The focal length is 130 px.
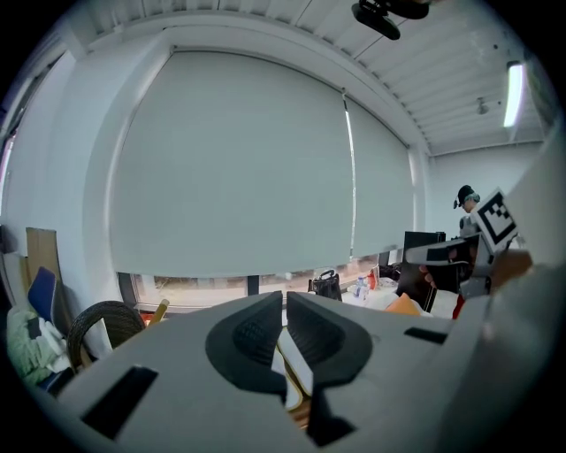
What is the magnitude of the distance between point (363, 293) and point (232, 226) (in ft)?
4.219

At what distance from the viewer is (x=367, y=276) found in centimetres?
119.8

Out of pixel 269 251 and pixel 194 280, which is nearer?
pixel 269 251

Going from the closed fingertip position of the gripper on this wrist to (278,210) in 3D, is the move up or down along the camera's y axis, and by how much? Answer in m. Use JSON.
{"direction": "up", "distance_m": 0.156}

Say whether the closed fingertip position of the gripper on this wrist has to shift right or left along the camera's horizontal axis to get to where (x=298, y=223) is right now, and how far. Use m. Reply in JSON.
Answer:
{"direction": "right", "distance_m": 0.098}

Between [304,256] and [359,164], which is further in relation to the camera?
[359,164]

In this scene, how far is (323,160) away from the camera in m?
0.955

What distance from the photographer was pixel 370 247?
1.246 meters

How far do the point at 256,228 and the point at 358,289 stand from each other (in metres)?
1.136

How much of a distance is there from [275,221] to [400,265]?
1836 mm

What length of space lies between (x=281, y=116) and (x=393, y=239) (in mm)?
1899

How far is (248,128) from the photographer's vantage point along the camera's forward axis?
2.403 ft

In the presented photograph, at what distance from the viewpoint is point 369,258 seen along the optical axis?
1.626m

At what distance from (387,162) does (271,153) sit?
160.3 cm

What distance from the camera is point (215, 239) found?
69.8 centimetres

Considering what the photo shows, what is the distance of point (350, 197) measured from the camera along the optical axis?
3.546 ft

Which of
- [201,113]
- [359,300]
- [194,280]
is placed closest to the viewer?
[201,113]

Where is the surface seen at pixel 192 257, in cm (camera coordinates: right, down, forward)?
(-50.2, 17.0, 65.3)

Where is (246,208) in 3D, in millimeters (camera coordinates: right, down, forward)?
(-211, -106, 756)

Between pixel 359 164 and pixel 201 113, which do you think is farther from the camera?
pixel 359 164

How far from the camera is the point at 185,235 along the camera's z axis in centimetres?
63.5

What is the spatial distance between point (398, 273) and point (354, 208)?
1.098 metres

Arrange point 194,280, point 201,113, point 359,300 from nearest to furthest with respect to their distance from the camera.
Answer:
point 201,113, point 194,280, point 359,300

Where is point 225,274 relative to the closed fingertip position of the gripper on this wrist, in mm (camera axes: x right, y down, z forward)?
(-345, 229, 614)

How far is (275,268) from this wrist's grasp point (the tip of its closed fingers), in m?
0.765

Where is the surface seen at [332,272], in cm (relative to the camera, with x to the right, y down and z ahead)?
(39.8, 36.8, 99.1)

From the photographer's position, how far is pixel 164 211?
58.5cm
